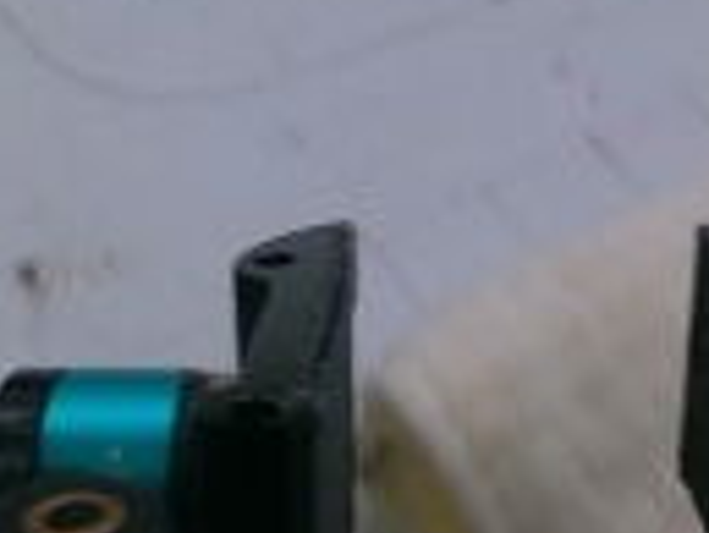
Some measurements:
Looking at the point at (134, 497) and the point at (513, 266), the camera sits closer to the point at (134, 497).
Looking at the point at (574, 123) and the point at (19, 359), the camera sits closer to the point at (19, 359).
Looking at the point at (90, 189) and the point at (79, 392), the camera sits closer to the point at (79, 392).
The camera depth at the point at (634, 189) is 171 millimeters.
